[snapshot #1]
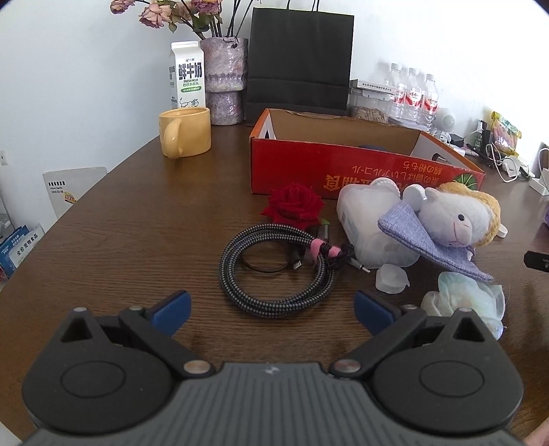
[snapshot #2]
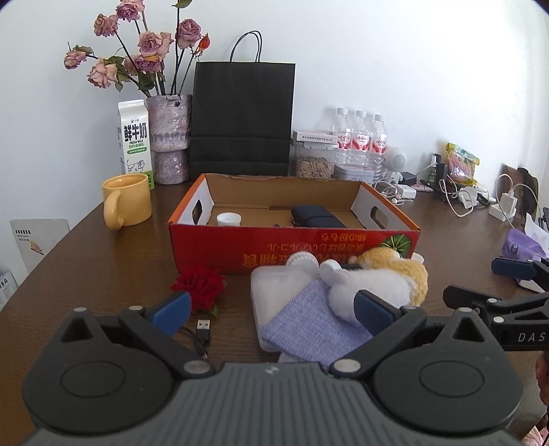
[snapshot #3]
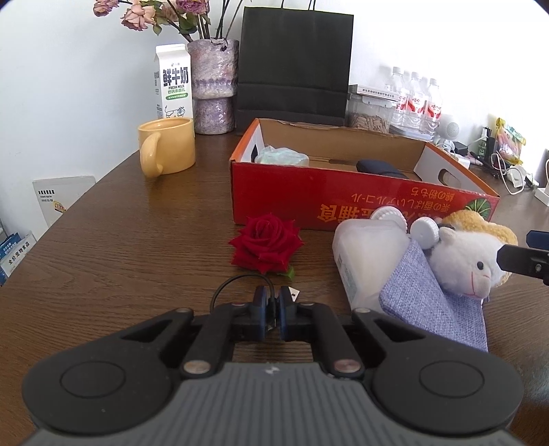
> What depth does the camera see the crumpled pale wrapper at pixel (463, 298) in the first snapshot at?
Looks like 11.5 centimetres.
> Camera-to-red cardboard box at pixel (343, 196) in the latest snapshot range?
Approximately 23.9 centimetres.
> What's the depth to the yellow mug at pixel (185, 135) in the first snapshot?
Its depth is about 39.5 centimetres.
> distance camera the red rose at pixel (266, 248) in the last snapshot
That's 19.9 centimetres.
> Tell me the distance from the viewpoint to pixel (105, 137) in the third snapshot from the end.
Looks like 73.3 centimetres.
